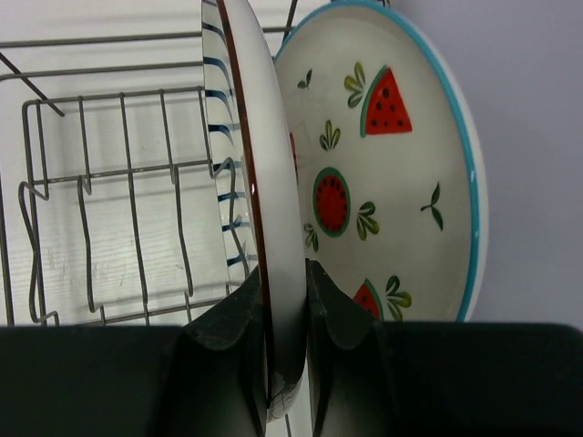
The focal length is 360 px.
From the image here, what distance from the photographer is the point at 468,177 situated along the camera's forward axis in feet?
0.38

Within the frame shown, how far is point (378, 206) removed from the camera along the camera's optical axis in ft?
0.56

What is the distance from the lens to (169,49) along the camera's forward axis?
308mm

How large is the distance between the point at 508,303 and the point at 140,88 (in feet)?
1.12

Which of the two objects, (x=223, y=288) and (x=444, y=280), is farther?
(x=223, y=288)

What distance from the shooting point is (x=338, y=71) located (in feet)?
0.59

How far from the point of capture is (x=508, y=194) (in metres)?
0.26

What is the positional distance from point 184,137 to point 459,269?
9.63 inches

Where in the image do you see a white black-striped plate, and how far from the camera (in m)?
(281,200), 0.096 m

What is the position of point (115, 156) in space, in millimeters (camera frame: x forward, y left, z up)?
(291, 141, 50)

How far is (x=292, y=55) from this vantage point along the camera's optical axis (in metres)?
0.20

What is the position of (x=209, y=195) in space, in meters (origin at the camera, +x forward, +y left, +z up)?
(0.299, 0.066, 0.018)

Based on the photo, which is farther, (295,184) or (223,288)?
(223,288)

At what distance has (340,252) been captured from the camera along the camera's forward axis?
207 mm

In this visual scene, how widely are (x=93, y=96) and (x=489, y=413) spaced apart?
0.33m

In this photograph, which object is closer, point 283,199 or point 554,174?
point 283,199

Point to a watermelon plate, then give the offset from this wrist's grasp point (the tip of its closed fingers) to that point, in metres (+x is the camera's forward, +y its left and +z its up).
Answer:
[392,182], offset (0.012, -0.046, 0.036)

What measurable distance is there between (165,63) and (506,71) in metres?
0.26

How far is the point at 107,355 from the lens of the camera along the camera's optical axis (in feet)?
0.11
